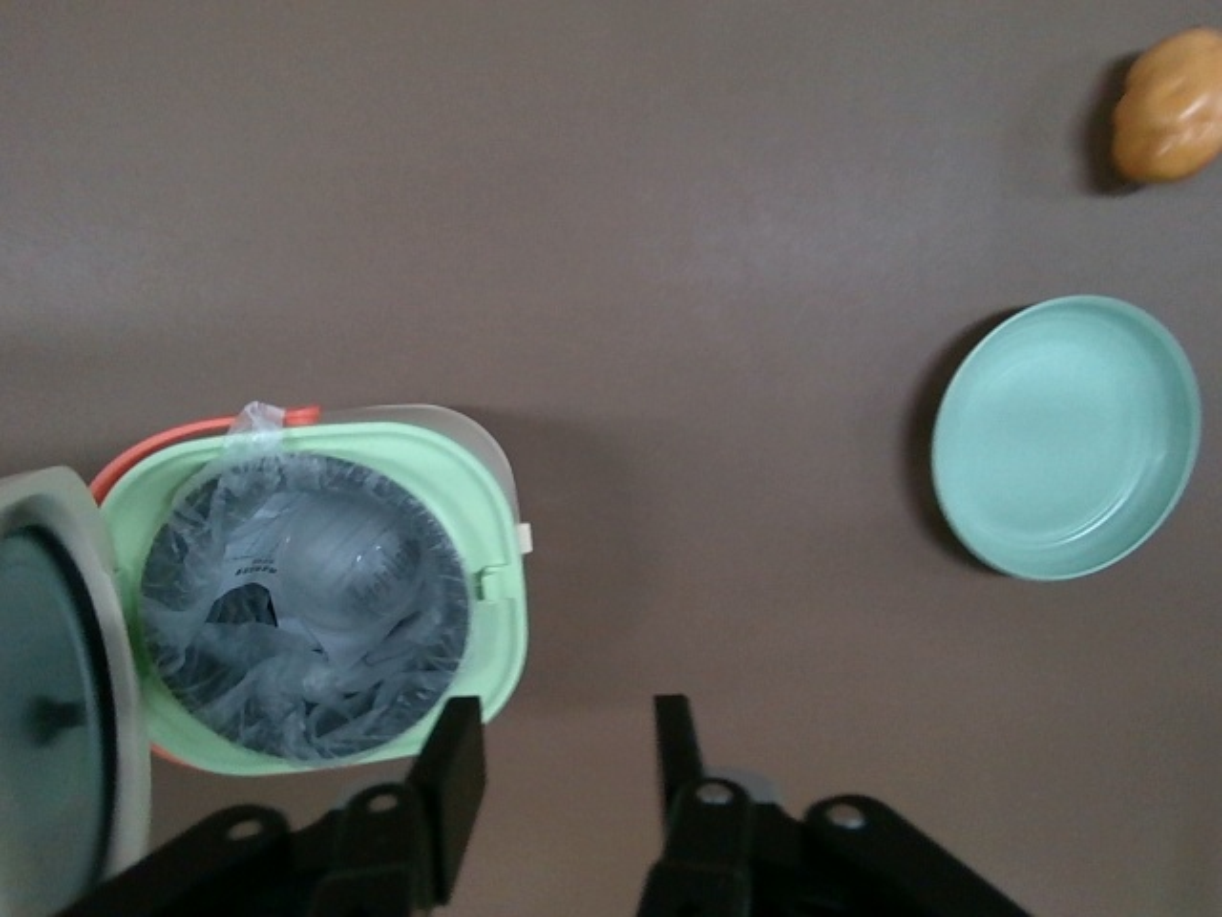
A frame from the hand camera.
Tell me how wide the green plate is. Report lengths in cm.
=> 19.9 cm
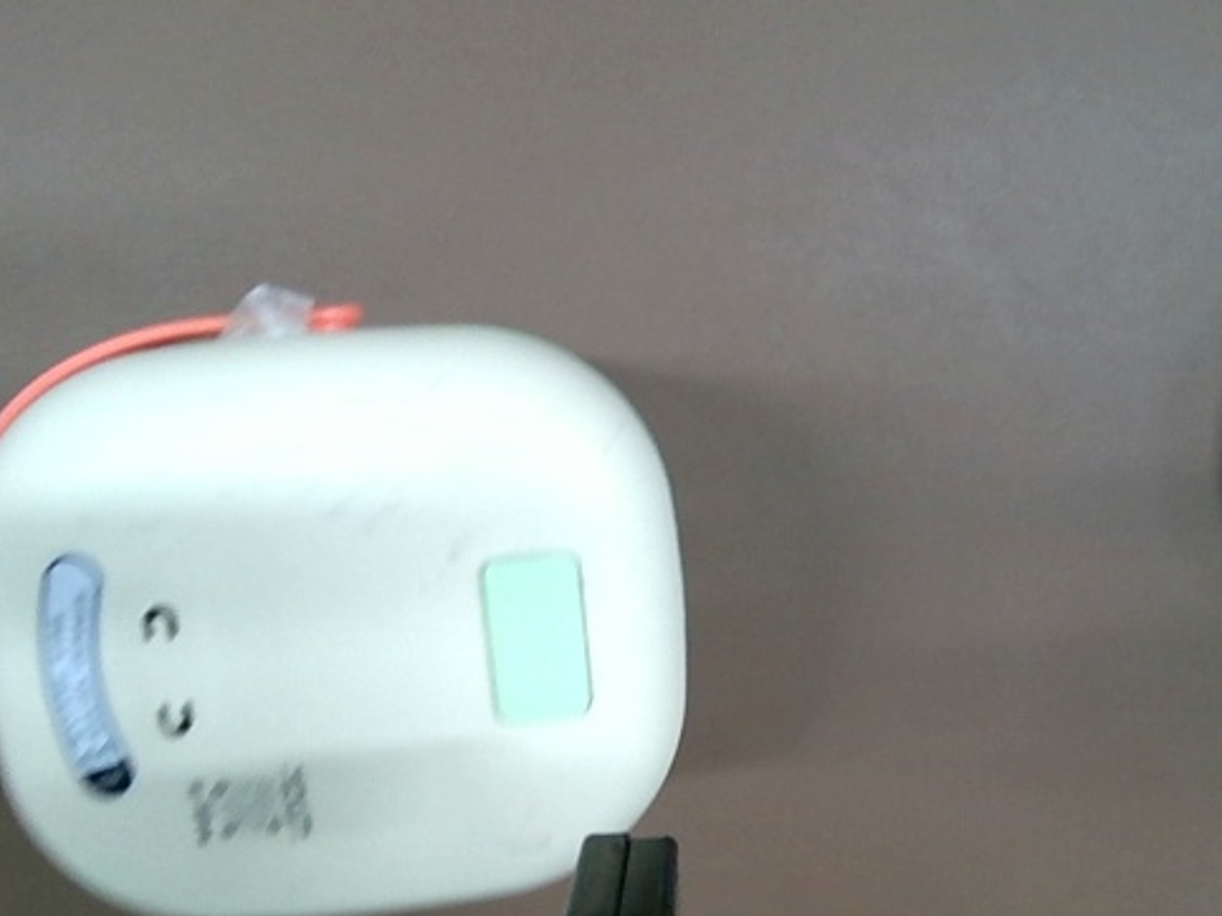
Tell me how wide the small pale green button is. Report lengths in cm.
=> 2.5 cm
